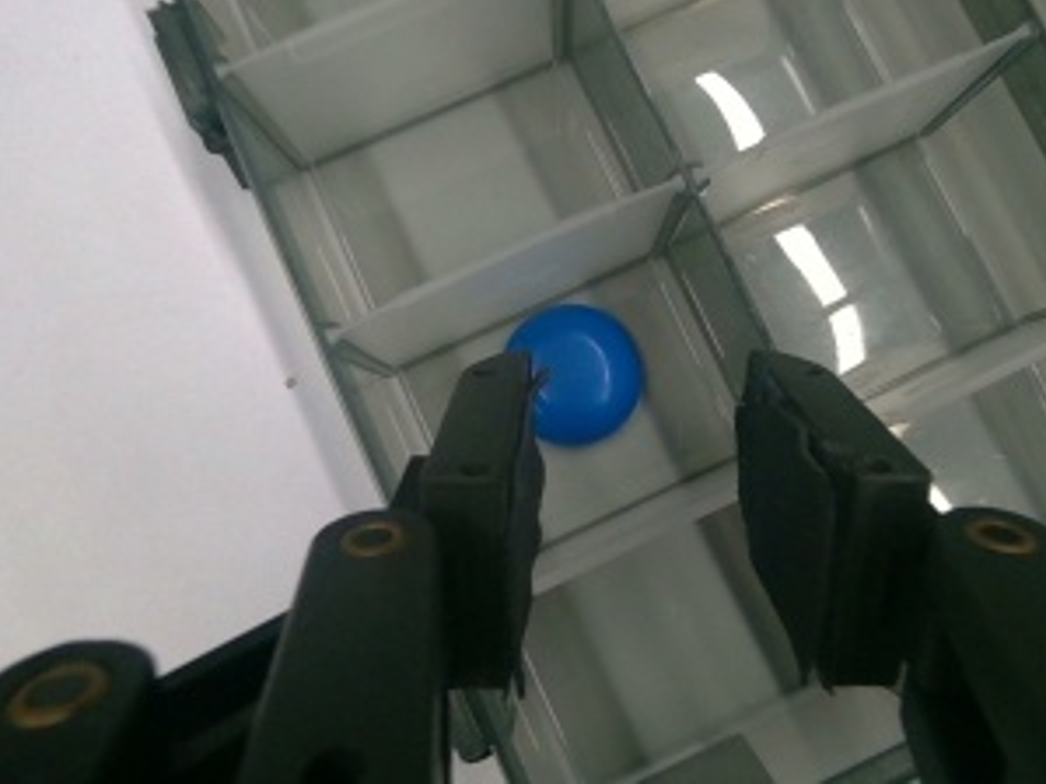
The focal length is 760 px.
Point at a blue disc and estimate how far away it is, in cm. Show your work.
Pixel: (575, 341)
Edges: (559, 305), (602, 435)
Apparent span = √((602 − 559)² + (435 − 305)²) = 137 px
True span ≈ 2.7 cm
Distance from the camera = focal length × true span ÷ apparent span = 760 × 2.7 ÷ 137 = 15.0 cm
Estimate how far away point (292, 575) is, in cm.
15.6
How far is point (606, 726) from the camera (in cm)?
15.3
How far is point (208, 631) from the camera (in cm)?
15.3
